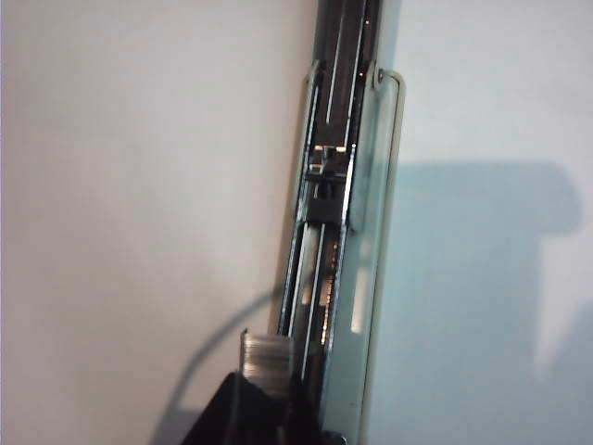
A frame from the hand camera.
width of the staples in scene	1.2 centimeters
